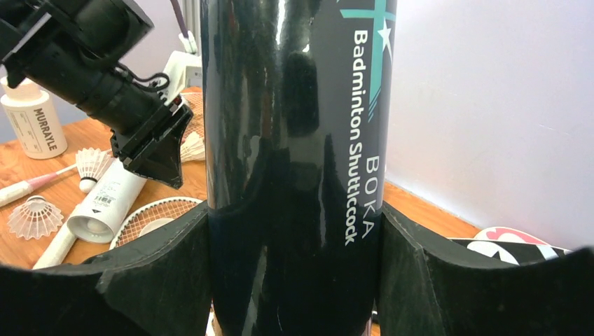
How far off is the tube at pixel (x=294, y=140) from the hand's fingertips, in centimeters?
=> 7.0 centimeters away.
